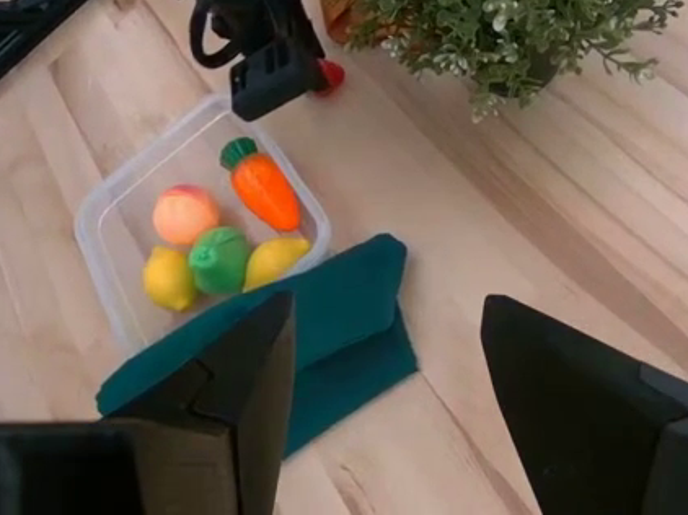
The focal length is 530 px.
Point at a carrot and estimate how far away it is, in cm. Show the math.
Position in the image: (266, 188)
Opposite edges: (231, 140), (290, 230)
Span in the image = sqrt((290 - 231)^2 + (230 - 140)^2) = 108 px
True span: about 8.6 cm
Depth = focal length * true span / span in the image = 530 * 8.6 / 108 = 42.2 cm
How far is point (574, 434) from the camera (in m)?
0.07
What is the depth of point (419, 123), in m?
0.42
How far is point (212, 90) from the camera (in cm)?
50.8
